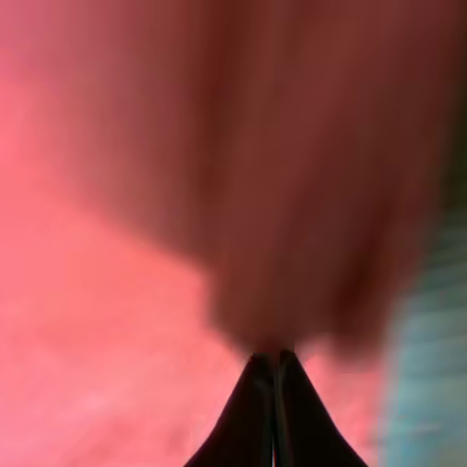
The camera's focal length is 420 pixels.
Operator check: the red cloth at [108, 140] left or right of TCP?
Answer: Left, no doubt.
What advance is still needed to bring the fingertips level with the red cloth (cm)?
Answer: Approximately 2.2cm.
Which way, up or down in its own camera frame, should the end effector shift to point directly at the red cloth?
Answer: Up, in the image.
